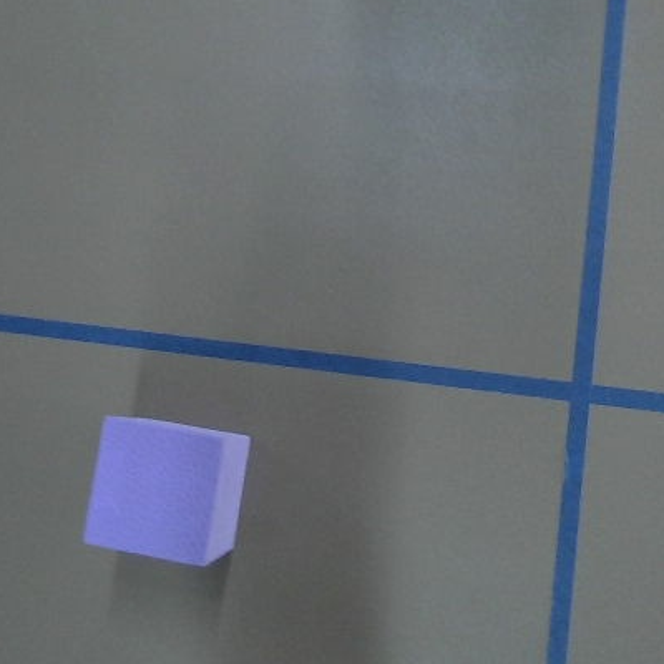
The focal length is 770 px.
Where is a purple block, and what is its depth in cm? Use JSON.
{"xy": [166, 495], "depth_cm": 36.2}
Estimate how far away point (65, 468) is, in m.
0.43
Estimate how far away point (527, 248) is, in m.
0.41
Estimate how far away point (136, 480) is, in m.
0.36
